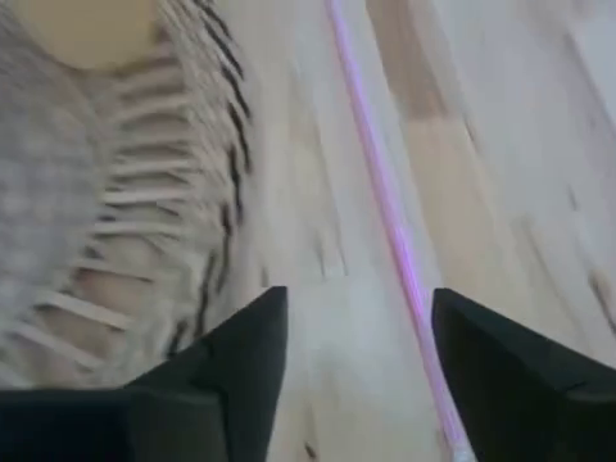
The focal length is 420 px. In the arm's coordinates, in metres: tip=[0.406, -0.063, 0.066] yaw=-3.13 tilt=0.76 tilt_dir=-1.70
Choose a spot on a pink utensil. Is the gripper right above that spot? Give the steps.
Pink utensil: pixel (388, 220)
Where the gripper would land: (323, 340)
Error right in the picture ≈ 0.031 m
Error up in the picture ≈ 0.057 m
Picture right, in the arm's axes = (cos(yaw), sin(yaw)) = (cos(-3.13), sin(-3.13)) = (-1.000, -0.012)
Picture up, in the arm's axes = (-sin(yaw), cos(yaw)) = (0.012, -1.000)
Move = error right × picture right + error up × picture up = 0.031 × (-1.000, -0.012) + 0.057 × (0.012, -1.000) = (-0.030, -0.057) m
New position = tip + move = (0.406, -0.063) + (-0.030, -0.057) = (0.376, -0.120) m
Length of the move = √((-0.030)² + (-0.057)²) = 0.064 m
Lined up (within 0.02 m)? 0.064 ≥ 0.02, so no
